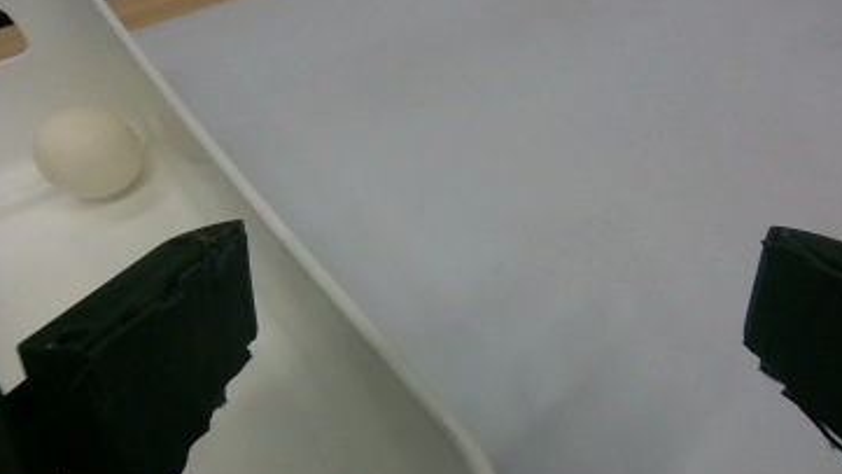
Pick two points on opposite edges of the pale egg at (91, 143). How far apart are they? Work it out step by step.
Real size: about 3.8 cm
Edges: (72, 192), (105, 112)
Size in pixels = sqrt((105 - 72)^2 + (192 - 112)^2) = 87 px
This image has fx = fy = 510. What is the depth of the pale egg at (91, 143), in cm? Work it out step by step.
Distance = focal length * real size / size in pixels = 510 * 3.8 / 87 = 22.3 cm
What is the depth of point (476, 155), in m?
0.27
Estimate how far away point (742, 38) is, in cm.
35.0
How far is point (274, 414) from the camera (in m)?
0.18
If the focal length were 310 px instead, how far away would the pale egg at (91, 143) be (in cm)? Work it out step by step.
Distance = focal length * real size / size in pixels = 310 * 3.8 / 87 = 13.5 cm
